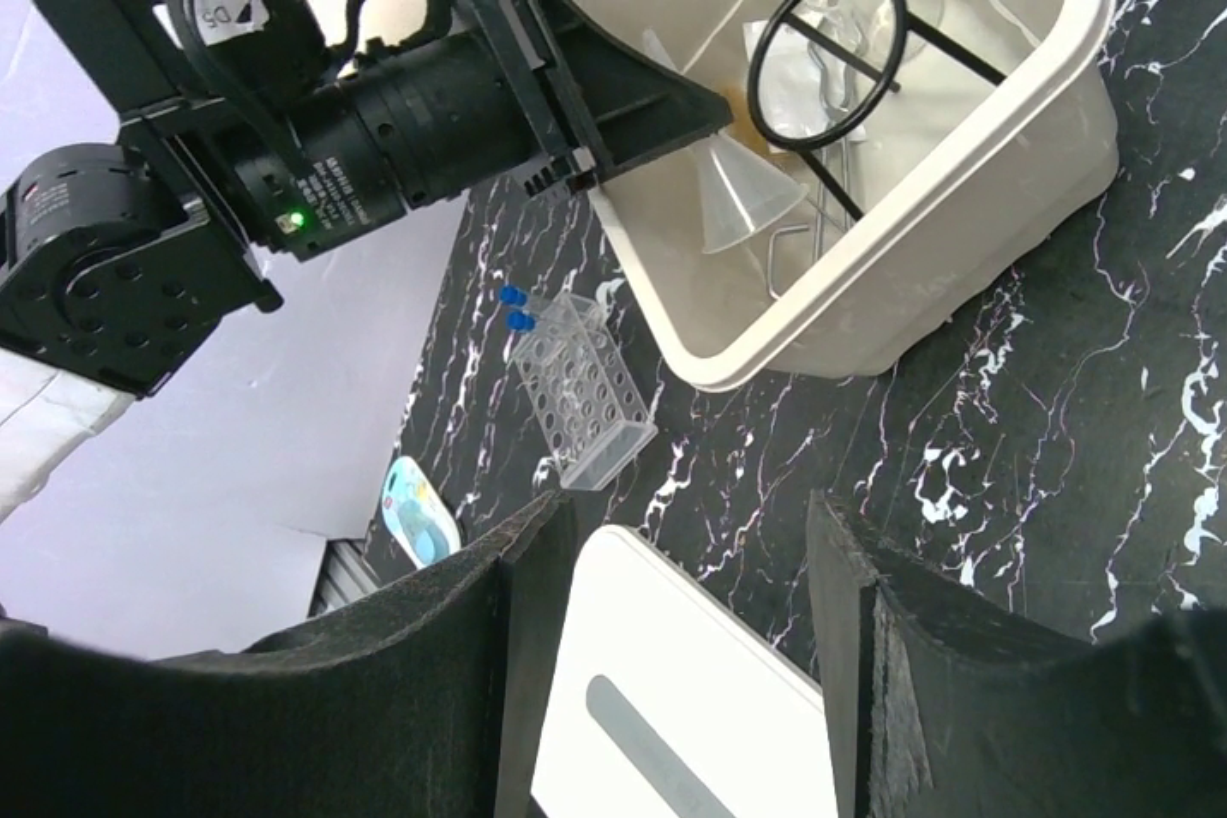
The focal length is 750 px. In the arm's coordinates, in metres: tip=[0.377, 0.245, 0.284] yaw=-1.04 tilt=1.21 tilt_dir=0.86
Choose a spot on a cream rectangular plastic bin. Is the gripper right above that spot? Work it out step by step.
Cream rectangular plastic bin: at (984, 158)
Going straight down, the gripper lands at: (1072, 547)
Gap right in the image ≈ 0.025 m, after correcting for the viewing angle (in raw pixels, the point is left of the landing spot)
Gap up in the image ≈ 0.125 m
Image right, in the arm's axes = (cos(yaw), sin(yaw)) = (cos(-1.04), sin(-1.04)) = (0.506, -0.862)
Image up, in the arm's axes = (-sin(yaw), cos(yaw)) = (0.862, 0.506)
Move = gap right * image right + gap up * image up = 0.025 * (0.506, -0.862) + 0.125 * (0.862, 0.506) = (0.120, 0.042) m
Goal = tip + move = (0.377, 0.245) + (0.120, 0.042) = (0.497, 0.287) m
Length of the move = sqrt(0.120^2 + 0.042^2) = 0.127 m
Lined up (within 0.02 m)? 0.127 >= 0.02, so no
